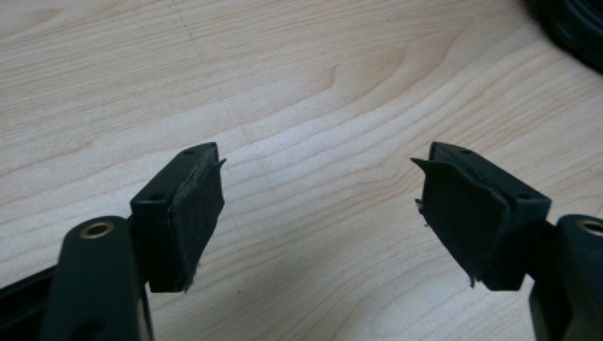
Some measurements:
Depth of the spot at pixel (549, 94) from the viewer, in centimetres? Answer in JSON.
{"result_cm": 19.3}
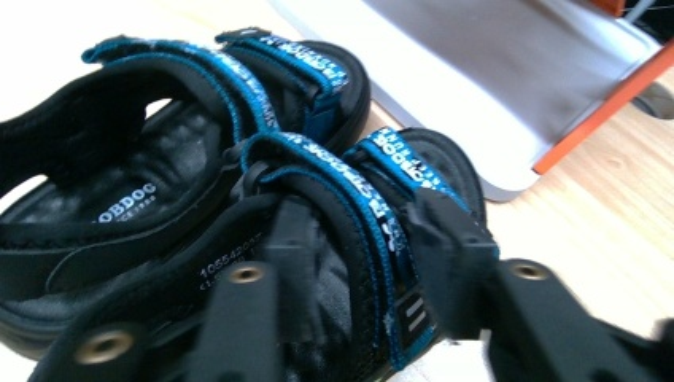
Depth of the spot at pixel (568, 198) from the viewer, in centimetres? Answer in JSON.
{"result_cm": 21.4}
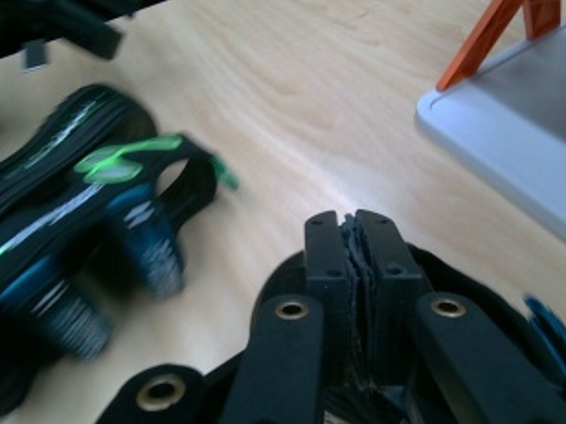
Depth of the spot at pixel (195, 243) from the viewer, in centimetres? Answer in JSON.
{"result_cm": 25.5}
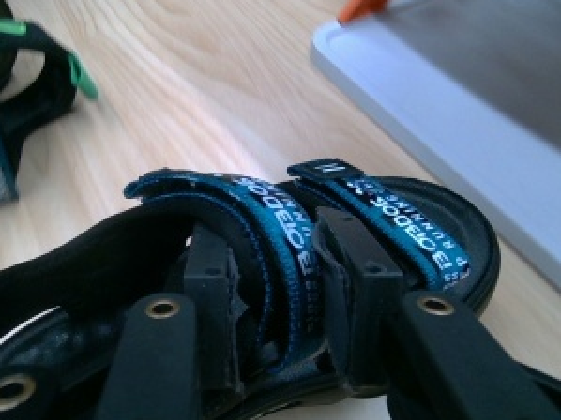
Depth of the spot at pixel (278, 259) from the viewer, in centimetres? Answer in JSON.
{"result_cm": 9.1}
